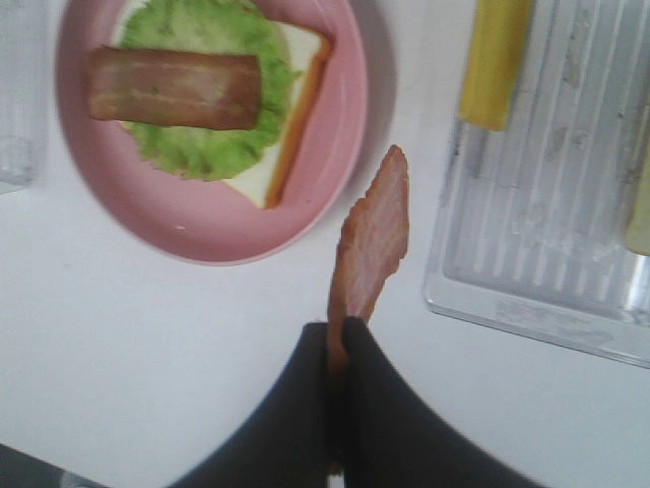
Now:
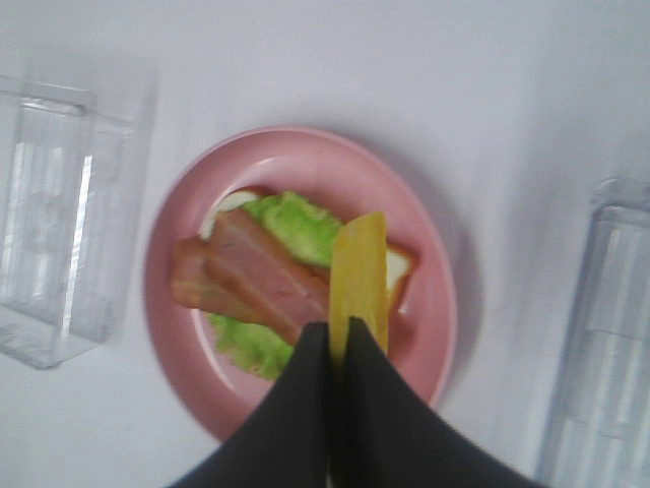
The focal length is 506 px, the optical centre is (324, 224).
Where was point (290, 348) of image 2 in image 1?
[213, 146]
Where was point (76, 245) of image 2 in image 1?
out of view
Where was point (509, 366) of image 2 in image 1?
[421, 140]
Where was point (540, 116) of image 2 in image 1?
out of view
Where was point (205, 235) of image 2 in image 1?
[117, 41]
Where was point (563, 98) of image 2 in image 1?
out of view
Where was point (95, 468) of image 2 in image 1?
[39, 309]
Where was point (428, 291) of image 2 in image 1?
[343, 75]
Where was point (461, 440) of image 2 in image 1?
on the gripper
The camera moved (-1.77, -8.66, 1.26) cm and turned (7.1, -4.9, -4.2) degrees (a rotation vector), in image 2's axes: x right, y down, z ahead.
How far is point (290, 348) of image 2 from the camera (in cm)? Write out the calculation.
Same point in image 1: (213, 146)
Lens distortion: small
With the camera's turn undone = (213, 146) rotated by (-7.1, 4.9, 4.2) degrees = (262, 204)
Parallax in y = 204 − 348 = -144 px
Pixels from centre = 204 − 224 = -20 px
Depth = (focal length × move down − pixels from centre × move ahead) / parallax = (506 × (-8.66) − (-20) × 1.26) / (-144) = (-4381.96 − (-25.2)) / (-144) = -4356.76 / (-144) = 30.3 cm
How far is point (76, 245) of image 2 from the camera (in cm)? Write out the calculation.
Same point in image 1: out of view, so can't triangulate
Estimated depth ≈ 39.4 cm
